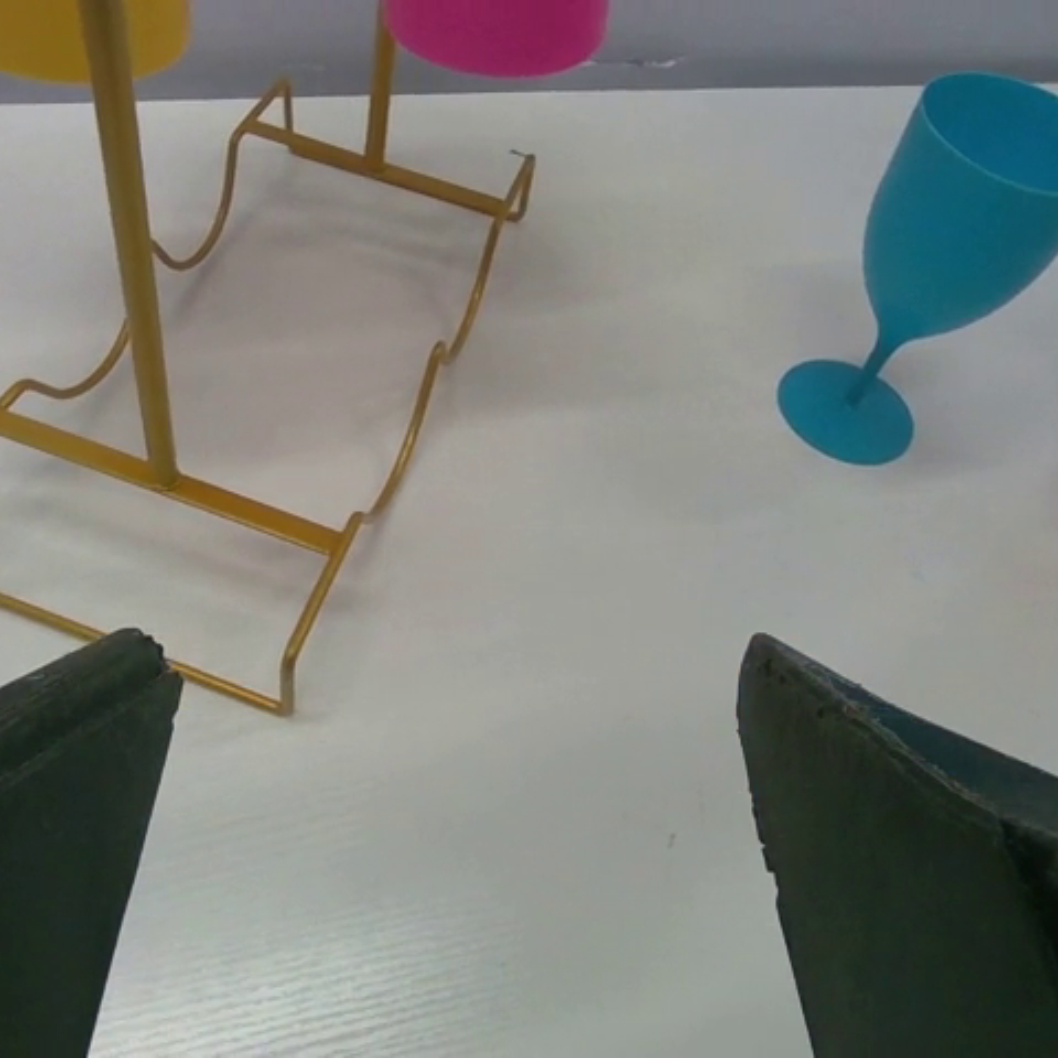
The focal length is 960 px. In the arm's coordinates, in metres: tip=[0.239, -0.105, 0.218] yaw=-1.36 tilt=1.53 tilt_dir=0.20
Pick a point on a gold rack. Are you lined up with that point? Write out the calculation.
Gold rack: pixel (153, 472)
Going straight down, the gripper lands at: (381, 966)
Gap right in the image ≈ -0.099 m
Gap up in the image ≈ 0.157 m
Image right, in the arm's axes = (cos(yaw), sin(yaw)) = (cos(-1.36), sin(-1.36)) = (0.209, -0.978)
Image up, in the arm's axes = (-sin(yaw), cos(yaw)) = (0.978, 0.209)
Move = gap right × image right + gap up × image up = -0.099 × (0.209, -0.978) + 0.157 × (0.978, 0.209) = (0.133, 0.130) m
Goal = tip + move = (0.239, -0.105) + (0.133, 0.130) = (0.372, 0.025) m
Length of the move = √(0.133² + 0.130²) = 0.186 m
Lined up (within 0.02 m)? 0.186 ≥ 0.02, so no
